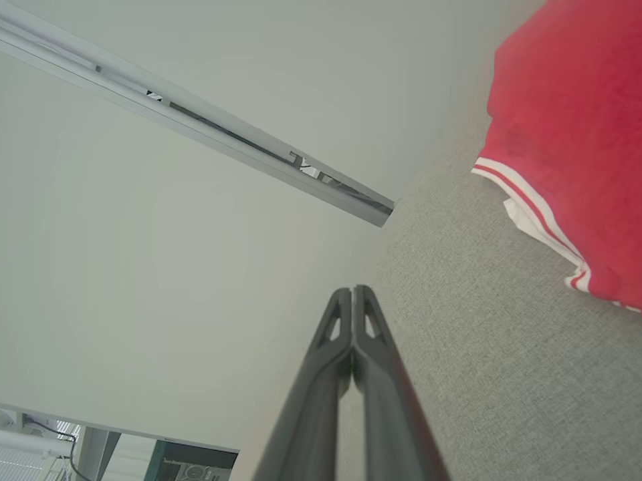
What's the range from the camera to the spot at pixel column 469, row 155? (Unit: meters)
roughly 0.332 meters
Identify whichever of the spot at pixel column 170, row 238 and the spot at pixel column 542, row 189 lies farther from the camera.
the spot at pixel column 170, row 238
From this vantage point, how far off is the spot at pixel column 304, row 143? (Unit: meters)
roughly 0.704 meters
